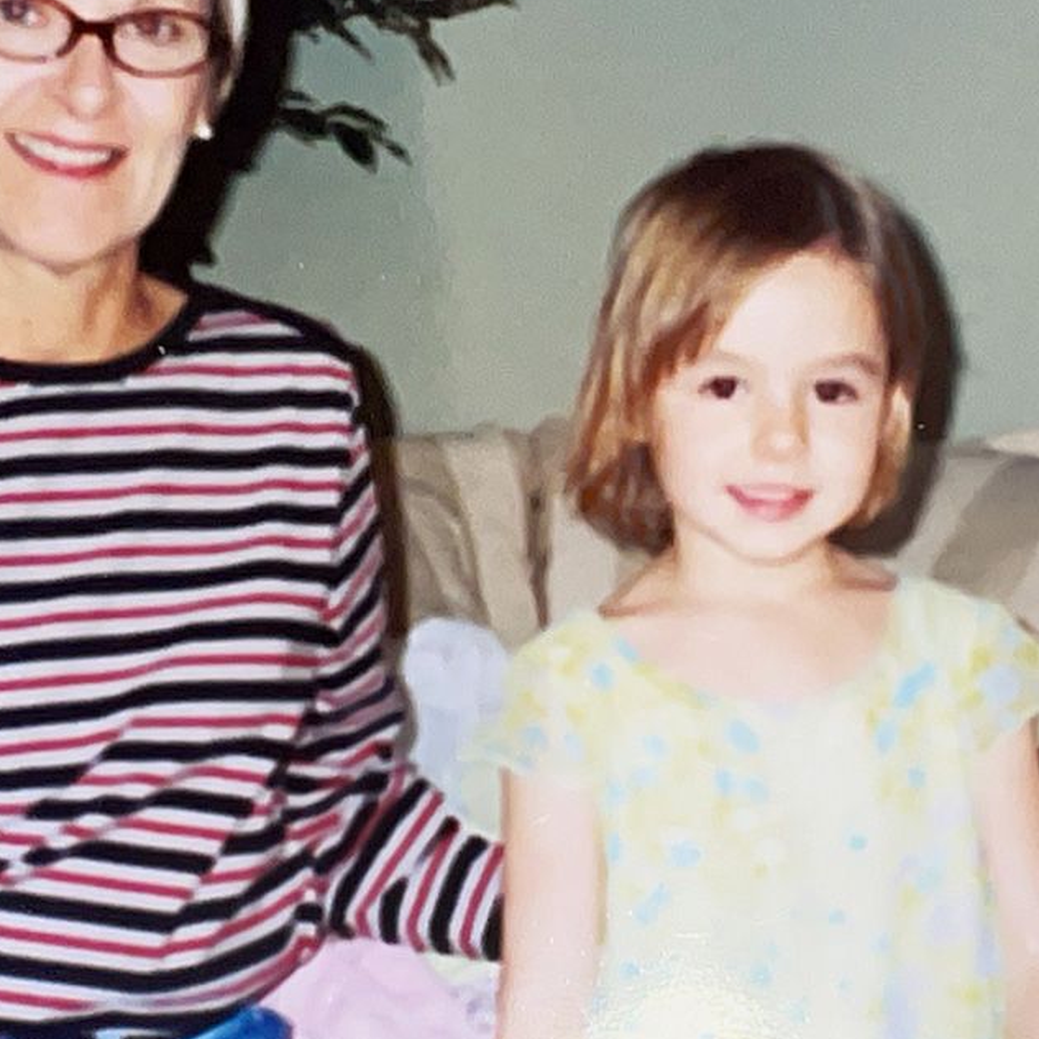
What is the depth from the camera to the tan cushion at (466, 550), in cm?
193.8
